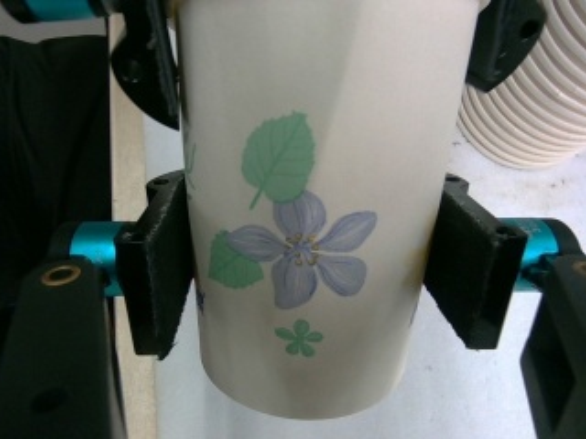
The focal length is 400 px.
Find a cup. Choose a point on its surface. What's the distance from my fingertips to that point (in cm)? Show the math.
Where the fingertips would meet: at (302, 242), depth ≈ 11.2 cm
Cup: at (314, 183), depth ≈ 5.8 cm
Ahead = object depth − fingertip depth = 5.8 − 11.2 = -5.4 cm
Right of the fingertips ≈ -0.3 cm
Down from the fingertips ≈ -1.2 cm
Straight-line distance = √(ahead² + right² + down²) = √((-5.4)² + (-0.3)² + (-1.2)²) = 5.5 cm
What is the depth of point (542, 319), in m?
0.064
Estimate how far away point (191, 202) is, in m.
0.072
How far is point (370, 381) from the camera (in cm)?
7.6
